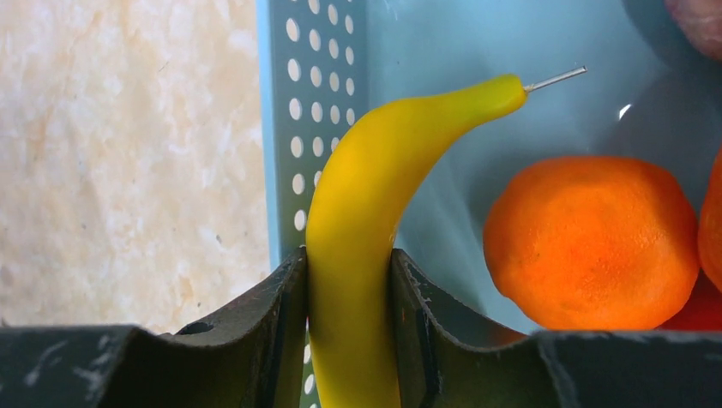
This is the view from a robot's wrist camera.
Prompt: Now find how far the light-blue perforated basket at (315,84) is from the banana at (384,153).
1: 0.100 m 2: 0.053 m
Response: 2

Prompt: The spot at pixel (654,367) and the spot at pixel (143,153): distance?
1: 0.221 m 2: 0.471 m 3: 0.323 m 4: 0.151 m
Response: 3

Prompt: does the light-blue perforated basket at (315,84) sit further than 0.07 m away from the lens
1: No 2: Yes
Response: 2

